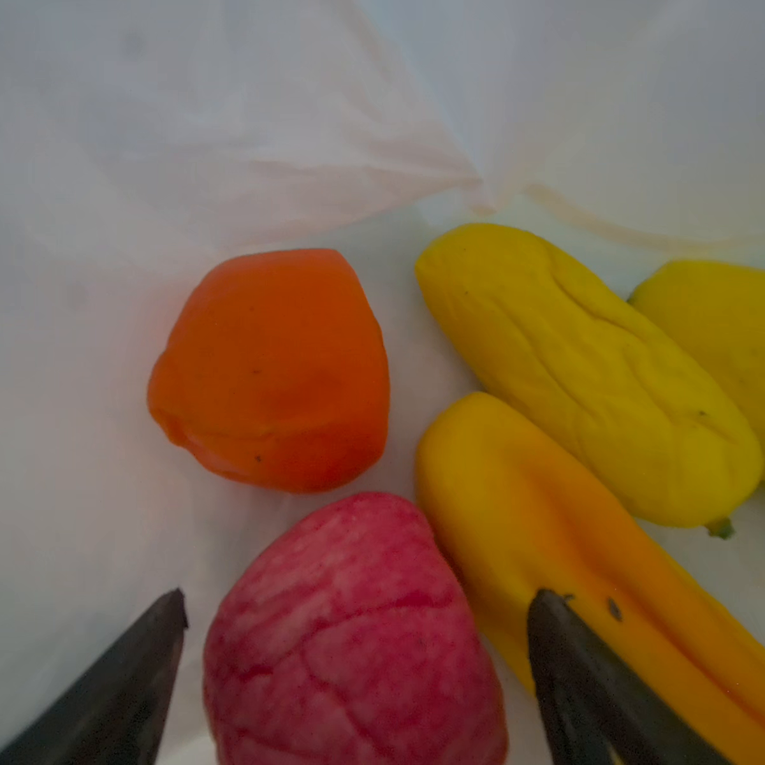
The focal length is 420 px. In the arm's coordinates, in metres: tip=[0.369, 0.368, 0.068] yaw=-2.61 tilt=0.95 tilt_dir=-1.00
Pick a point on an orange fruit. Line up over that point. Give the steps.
Orange fruit: at (271, 371)
Spot straight below the gripper: (349, 613)
Error right in the picture ≈ -0.021 m
Error up in the picture ≈ 0.055 m
Picture right, in the arm's axes = (cos(yaw), sin(yaw)) = (cos(-2.61), sin(-2.61)) = (-0.862, -0.507)
Picture up, in the arm's axes = (-sin(yaw), cos(yaw)) = (0.507, -0.862)
Move = error right × picture right + error up × picture up = -0.021 × (-0.862, -0.507) + 0.055 × (0.507, -0.862) = (0.046, -0.037) m
Goal = tip + move = (0.369, 0.368) + (0.046, -0.037) = (0.415, 0.331) m
Distance to move = √(0.046² + (-0.037)²) = 0.059 m
Lined up already (within 0.02 m)? 0.059 ≥ 0.02, so no
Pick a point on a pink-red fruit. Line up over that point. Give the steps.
Pink-red fruit: at (350, 635)
Spot straight below the gripper: (349, 613)
Error right in the picture ≈ 0.001 m
Error up in the picture ≈ -0.004 m
Picture right, in the arm's axes = (cos(yaw), sin(yaw)) = (cos(-2.61), sin(-2.61)) = (-0.862, -0.507)
Picture up, in the arm's axes = (-sin(yaw), cos(yaw)) = (0.507, -0.862)
Move = error right × picture right + error up × picture up = 0.001 × (-0.862, -0.507) + (-0.004) × (0.507, -0.862) = (-0.003, 0.003) m
Goal = tip + move = (0.369, 0.368) + (-0.003, 0.003) = (0.366, 0.371) m
Distance to move = √((-0.003)² + 0.003²) = 0.004 m
Lined up already (within 0.02 m)? 0.004 < 0.02, so yes
